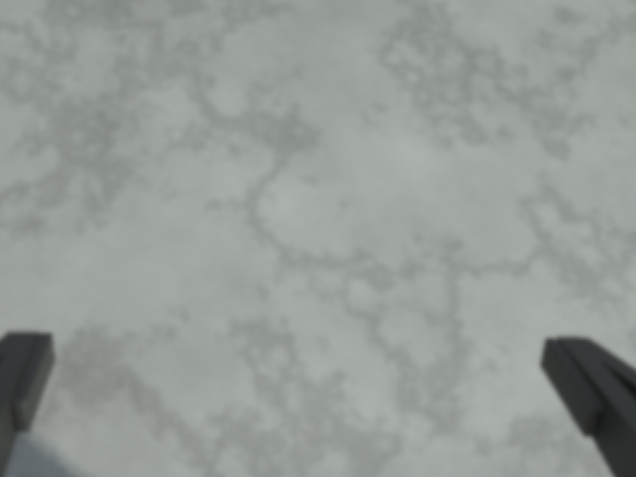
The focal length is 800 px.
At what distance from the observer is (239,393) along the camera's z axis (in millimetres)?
312

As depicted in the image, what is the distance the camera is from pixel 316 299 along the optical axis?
337 mm

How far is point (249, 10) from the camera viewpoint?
0.399 meters

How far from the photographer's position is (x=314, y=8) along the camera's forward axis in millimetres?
408

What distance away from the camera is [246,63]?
0.384m
